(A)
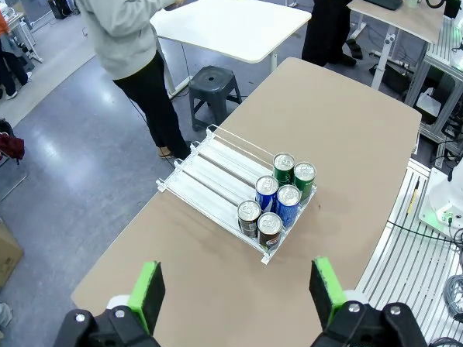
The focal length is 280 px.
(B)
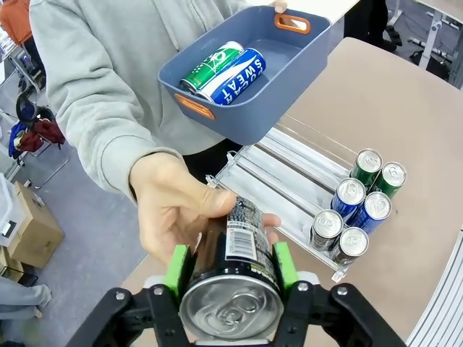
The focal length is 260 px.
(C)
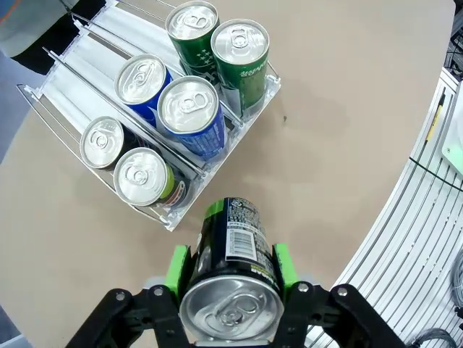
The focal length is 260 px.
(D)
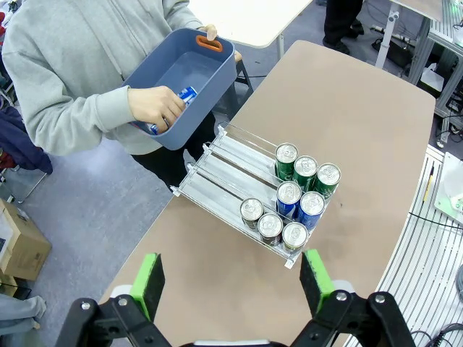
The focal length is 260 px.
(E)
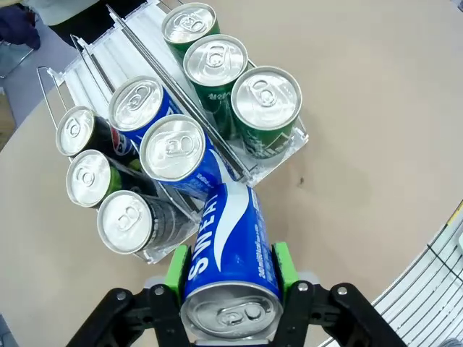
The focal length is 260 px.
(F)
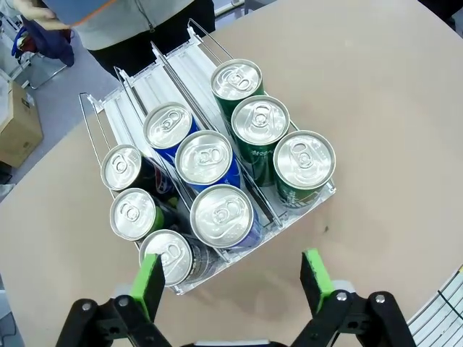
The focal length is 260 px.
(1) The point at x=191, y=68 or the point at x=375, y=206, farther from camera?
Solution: The point at x=191, y=68.
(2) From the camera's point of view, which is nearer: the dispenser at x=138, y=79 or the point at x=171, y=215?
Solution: The point at x=171, y=215.
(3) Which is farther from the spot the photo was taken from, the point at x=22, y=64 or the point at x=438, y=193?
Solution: The point at x=22, y=64.
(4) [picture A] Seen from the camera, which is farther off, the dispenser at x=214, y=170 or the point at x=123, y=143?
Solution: The point at x=123, y=143.
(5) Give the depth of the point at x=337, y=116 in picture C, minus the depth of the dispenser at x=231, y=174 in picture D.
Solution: -38 cm.
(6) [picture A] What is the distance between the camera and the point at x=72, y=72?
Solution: 287 cm.
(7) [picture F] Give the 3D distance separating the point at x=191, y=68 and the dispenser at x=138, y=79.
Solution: 11 cm.
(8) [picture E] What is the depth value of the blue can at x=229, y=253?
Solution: 12 cm.
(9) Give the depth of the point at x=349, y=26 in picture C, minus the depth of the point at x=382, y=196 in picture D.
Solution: -27 cm.
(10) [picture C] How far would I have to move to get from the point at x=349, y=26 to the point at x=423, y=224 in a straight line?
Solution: 42 cm.
